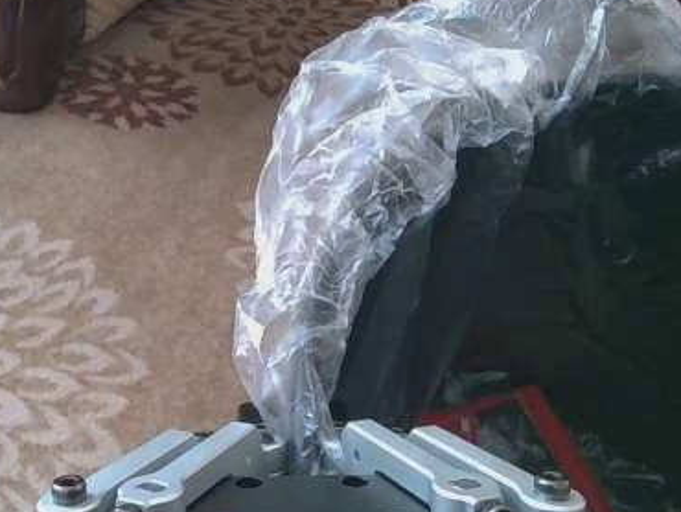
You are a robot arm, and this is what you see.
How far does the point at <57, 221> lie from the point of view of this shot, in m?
It's roughly 0.815 m from the lens.
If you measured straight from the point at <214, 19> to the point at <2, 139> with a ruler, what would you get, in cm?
It's about 54.5 cm.
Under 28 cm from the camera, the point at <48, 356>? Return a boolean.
false
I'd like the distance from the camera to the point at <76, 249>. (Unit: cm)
Maybe 79.0 cm.
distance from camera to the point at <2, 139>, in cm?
90.5 cm or so.
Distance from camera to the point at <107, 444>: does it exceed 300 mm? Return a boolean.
true
